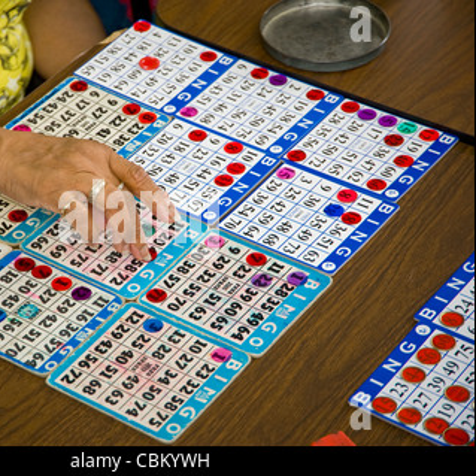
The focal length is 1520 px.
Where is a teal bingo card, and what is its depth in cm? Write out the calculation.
Position in the image: (149, 372)
Edges: (52, 372), (239, 373)
Size in pixels = sqrt((239 - 52)^2 + (373 - 372)^2) = 187 px
Actual size: about 15.5 cm
Depth = focal length * actual size / size in pixels = 1520 * 15.5 / 187 = 126.0 cm
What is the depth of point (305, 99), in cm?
151.2
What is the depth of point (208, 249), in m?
1.356
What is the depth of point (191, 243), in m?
1.362
